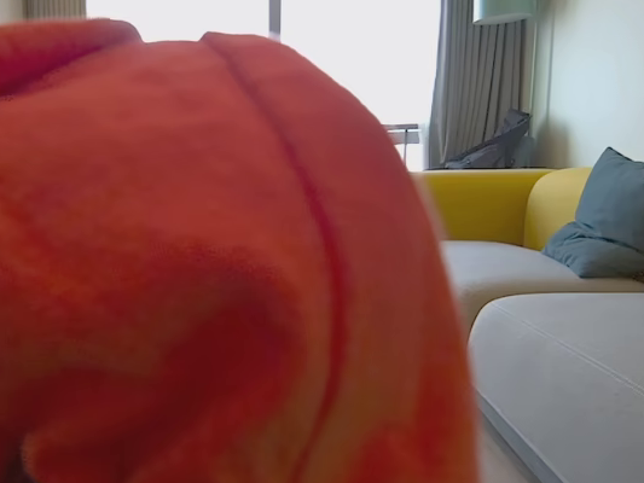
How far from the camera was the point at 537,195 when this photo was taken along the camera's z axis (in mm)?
2646

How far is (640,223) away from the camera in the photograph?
181.7cm

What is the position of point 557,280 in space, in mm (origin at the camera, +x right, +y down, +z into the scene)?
(600, 104, 1820)

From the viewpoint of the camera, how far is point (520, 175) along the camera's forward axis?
272.7 centimetres

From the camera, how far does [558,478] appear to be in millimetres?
1242

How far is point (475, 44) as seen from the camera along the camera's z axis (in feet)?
11.597

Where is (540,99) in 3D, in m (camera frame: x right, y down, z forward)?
(1.033, -0.698, 3.329)

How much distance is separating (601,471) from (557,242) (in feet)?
3.695

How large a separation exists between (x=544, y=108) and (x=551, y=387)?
2304mm

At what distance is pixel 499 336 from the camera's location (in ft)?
5.063

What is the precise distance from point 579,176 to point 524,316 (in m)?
1.087

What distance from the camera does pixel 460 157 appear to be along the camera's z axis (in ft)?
11.225

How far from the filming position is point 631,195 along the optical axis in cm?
186.9

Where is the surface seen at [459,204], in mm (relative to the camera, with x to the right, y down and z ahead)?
(550, -154, 2763)

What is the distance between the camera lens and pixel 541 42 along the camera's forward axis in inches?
130.62
